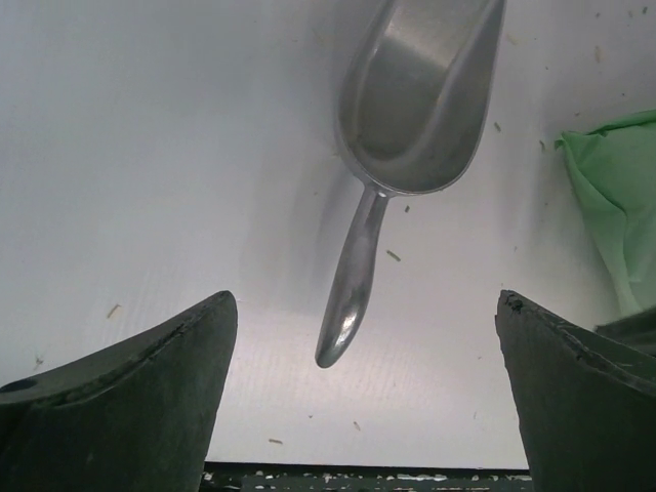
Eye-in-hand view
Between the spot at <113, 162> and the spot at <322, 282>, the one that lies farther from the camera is the spot at <322, 282>.
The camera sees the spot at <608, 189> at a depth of 10.2 inches.
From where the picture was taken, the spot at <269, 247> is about 9.8 inches away.
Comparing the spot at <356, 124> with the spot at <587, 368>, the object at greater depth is the spot at <356, 124>.
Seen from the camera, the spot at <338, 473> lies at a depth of 11.0 inches.
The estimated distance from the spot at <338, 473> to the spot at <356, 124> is 8.5 inches.
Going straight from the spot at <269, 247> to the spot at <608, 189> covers 8.3 inches.
